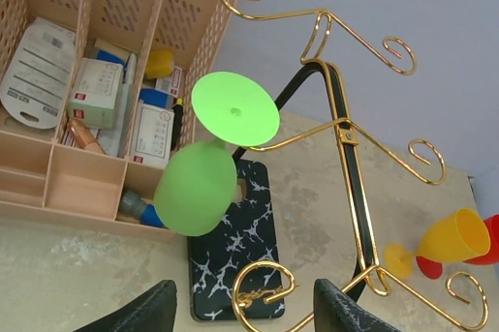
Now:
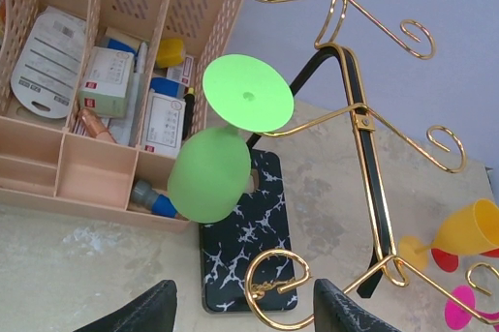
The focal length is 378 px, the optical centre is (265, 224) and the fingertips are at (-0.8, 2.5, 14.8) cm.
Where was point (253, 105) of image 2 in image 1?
[240, 120]
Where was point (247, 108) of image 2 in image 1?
[234, 124]
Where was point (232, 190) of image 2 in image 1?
[219, 200]
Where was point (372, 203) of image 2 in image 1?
[355, 215]
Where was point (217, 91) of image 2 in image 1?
[205, 106]
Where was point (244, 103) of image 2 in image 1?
[232, 118]
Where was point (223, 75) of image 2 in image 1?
[211, 91]
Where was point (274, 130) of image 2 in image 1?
[261, 144]
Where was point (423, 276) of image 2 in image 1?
[405, 285]
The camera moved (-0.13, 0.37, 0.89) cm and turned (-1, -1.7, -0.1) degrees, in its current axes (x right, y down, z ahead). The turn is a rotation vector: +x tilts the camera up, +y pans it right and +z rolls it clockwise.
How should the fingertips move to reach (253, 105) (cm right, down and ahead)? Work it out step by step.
Match in image 1: (240, 120)
Lens distortion: small
With the camera's turn undone = (240, 120) rotated by (1, 1.7, 0.1) degrees = (251, 113)
Disparity in y = 113 − 105 = 8 px, too small to triangulate
Depth ≈ 29.1 cm
Right of the camera = (x − centre x) × depth ÷ focal length = (253 − 265) × 29.1 ÷ 378 = -0.9 cm
Down from the camera = (y − centre y) × depth ÷ focal length = (105 − 224) × 29.1 ÷ 378 = -9.2 cm
Offset = (right, down, depth) − fingertips = (-0.9, -9.2, 29.1) − (-0.8, 2.5, 14.8) = (-0.1, -11.7, 14.3) cm
Would closing now pinch that exact spot? no
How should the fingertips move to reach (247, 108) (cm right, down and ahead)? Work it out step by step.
Match in image 1: (234, 124)
Lens distortion: small
With the camera's turn undone = (234, 124) rotated by (1, 1.7, 0.1) degrees = (245, 117)
Disparity in y = 117 − 108 = 9 px, too small to triangulate
Depth ≈ 28.8 cm
Right of the camera = (x − centre x) × depth ÷ focal length = (247 − 265) × 28.8 ÷ 378 = -1.4 cm
Down from the camera = (y − centre y) × depth ÷ focal length = (108 − 224) × 28.8 ÷ 378 = -8.8 cm
Offset = (right, down, depth) − fingertips = (-1.4, -8.8, 28.8) − (-0.8, 2.5, 14.8) = (-0.6, -11.3, 14.0) cm
Would closing now pinch that exact spot? no
